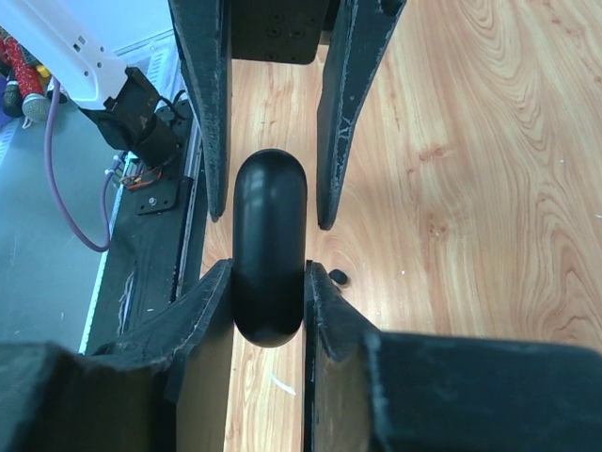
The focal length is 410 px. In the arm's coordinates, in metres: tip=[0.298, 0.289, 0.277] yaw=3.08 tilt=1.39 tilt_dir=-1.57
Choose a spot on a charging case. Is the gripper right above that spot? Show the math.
Charging case: pixel (269, 212)
Where the gripper would land: (263, 272)
Offset right in the image ~ 0.014 m
Offset up in the image ~ 0.007 m
Image right, in the arm's axes = (cos(yaw), sin(yaw)) = (cos(3.08), sin(3.08)) = (-0.998, 0.062)
Image up, in the arm's axes = (-sin(yaw), cos(yaw)) = (-0.062, -0.998)
Move = offset right * image right + offset up * image up = 0.014 * (-0.998, 0.062) + 0.007 * (-0.062, -0.998) = (-0.014, -0.006) m
New position = tip + move = (0.298, 0.289) + (-0.014, -0.006) = (0.284, 0.283) m
Length of the move = sqrt((-0.014)**2 + (-0.006)**2) = 0.015 m
Lined up (within 0.02 m)? 0.015 < 0.02, so yes
